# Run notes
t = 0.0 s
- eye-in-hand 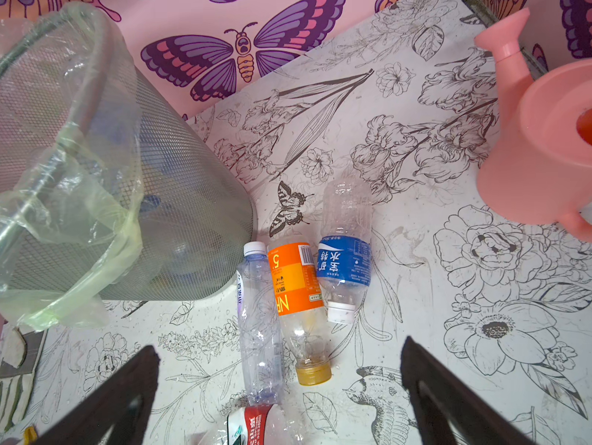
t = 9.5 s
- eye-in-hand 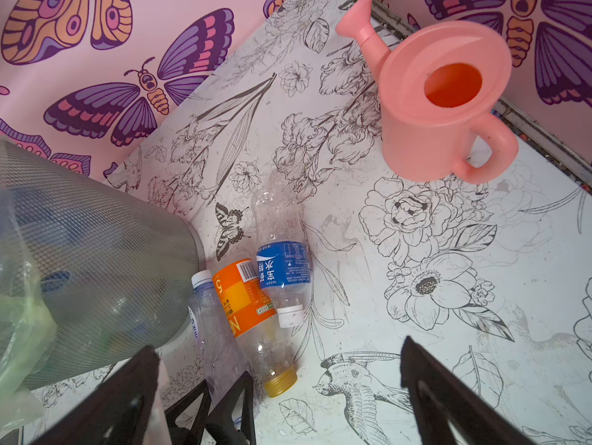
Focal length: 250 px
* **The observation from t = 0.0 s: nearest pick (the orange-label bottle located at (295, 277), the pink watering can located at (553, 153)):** pink watering can
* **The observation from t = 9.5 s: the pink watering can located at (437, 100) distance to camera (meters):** 0.228
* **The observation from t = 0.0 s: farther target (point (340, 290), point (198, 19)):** point (198, 19)
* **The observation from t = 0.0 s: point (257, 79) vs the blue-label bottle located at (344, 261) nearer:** blue-label bottle located at (344, 261)
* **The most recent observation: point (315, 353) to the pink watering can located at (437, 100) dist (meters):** 0.287
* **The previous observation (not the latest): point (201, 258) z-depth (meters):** 0.307
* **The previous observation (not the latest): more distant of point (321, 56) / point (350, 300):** point (321, 56)
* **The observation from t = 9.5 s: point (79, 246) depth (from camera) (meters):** 0.224
